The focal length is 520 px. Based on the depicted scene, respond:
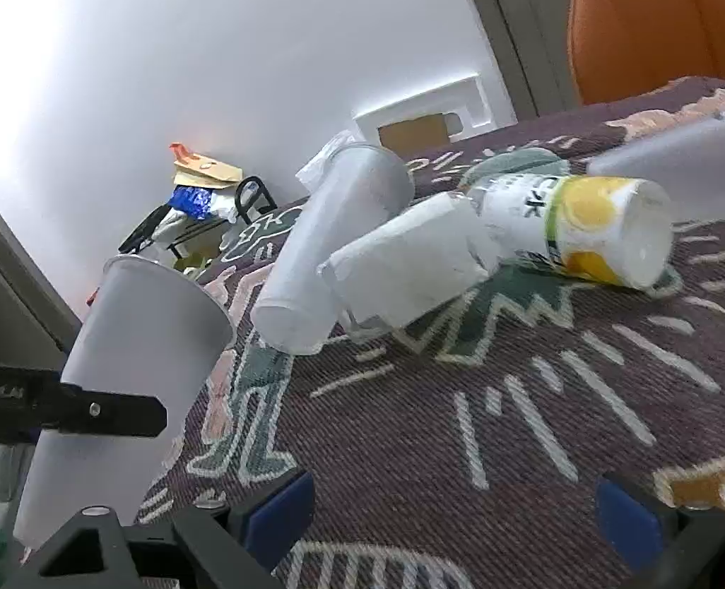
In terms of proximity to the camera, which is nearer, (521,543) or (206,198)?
(521,543)

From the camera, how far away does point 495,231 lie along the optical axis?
0.30 m

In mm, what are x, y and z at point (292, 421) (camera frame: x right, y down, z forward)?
(-44, 77, 318)

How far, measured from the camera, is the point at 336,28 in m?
1.59

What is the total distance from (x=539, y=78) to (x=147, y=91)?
56.87 inches

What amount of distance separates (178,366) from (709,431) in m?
0.23

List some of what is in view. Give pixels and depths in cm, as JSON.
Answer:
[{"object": "bottle", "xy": [568, 224], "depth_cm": 25.8}]

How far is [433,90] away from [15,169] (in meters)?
2.06

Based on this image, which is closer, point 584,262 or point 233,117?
point 584,262

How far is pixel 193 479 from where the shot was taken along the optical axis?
0.31 metres

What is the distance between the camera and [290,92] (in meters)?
1.76

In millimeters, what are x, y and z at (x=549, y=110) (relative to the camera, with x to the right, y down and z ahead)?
(589, -619, 1582)

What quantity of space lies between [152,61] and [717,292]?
204.6 centimetres

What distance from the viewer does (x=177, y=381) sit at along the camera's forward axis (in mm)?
223

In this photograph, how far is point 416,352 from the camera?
31.6cm

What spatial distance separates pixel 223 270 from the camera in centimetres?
58.5

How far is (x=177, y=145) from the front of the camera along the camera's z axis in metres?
1.96
